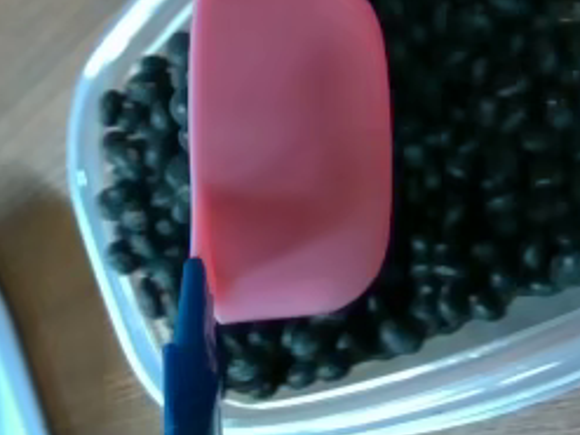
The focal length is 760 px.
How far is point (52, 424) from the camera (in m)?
0.392
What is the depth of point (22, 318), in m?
0.398
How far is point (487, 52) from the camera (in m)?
0.172
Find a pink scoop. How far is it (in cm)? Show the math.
Position in the image: (292, 132)
Edges: (191, 143), (390, 143)
Size in the image = 390 - 191 = 199 px
True size ≈ 3.6 cm
Depth = focal length · true size / size in the image = 760 · 3.6 / 199 = 13.7 cm
